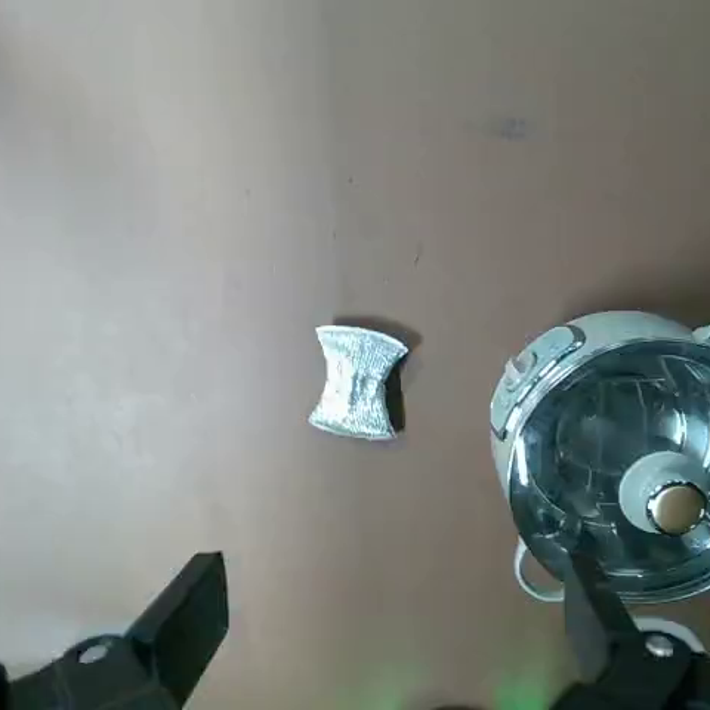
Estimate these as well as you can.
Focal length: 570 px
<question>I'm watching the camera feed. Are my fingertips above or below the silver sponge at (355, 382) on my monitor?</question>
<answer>below</answer>
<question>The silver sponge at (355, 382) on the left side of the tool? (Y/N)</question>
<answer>Y</answer>
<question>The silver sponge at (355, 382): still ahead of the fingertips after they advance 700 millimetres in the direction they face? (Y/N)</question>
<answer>N</answer>
